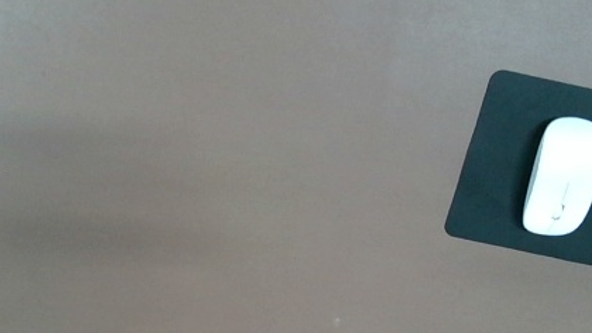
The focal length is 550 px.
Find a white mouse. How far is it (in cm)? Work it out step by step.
Position in the image: (567, 168)
Opposite edges: (551, 234), (579, 119)
Size in the image = sqrt((579 - 551)^2 + (234 - 119)^2) = 118 px
Real size ≈ 10.9 cm
Distance = focal length * real size / size in the image = 550 * 10.9 / 118 = 50.8 cm
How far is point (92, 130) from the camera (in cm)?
52.6
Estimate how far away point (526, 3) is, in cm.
47.9
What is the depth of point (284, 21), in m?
0.491
